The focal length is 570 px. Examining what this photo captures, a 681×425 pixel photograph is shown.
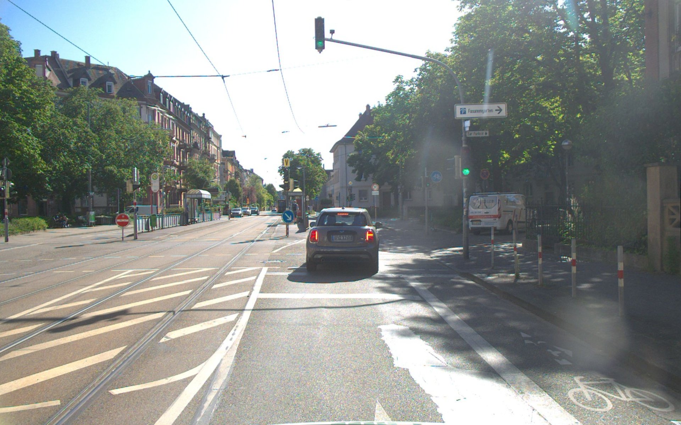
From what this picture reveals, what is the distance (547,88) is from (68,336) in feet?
71.0

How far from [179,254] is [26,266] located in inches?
171

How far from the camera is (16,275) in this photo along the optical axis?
13674 mm

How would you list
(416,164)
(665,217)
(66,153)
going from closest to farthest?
(665,217), (416,164), (66,153)

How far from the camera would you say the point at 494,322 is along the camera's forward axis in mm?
7795

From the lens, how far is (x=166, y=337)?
653 centimetres

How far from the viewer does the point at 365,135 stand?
244 feet

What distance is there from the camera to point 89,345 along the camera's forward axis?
633 centimetres

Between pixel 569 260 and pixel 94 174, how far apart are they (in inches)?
1949

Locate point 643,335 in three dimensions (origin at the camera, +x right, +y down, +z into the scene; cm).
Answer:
(333, 135, 641)

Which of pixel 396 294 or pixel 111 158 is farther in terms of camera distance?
pixel 111 158

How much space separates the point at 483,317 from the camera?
8141 mm

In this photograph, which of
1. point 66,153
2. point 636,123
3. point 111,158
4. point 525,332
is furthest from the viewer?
point 111,158

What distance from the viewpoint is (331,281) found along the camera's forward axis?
1169 centimetres

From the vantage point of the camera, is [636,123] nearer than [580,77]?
Yes

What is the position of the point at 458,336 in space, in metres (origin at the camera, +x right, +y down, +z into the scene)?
(1.37, 1.48, 6.99)

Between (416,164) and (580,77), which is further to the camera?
(416,164)

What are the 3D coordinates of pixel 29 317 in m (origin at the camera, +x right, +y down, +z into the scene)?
(-4.44, 1.46, 8.04)

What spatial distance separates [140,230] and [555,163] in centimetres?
4161

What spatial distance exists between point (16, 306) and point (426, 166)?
97.3ft

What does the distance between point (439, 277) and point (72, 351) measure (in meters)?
8.09

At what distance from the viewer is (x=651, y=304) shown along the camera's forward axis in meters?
8.08

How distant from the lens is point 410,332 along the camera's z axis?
7.10 meters
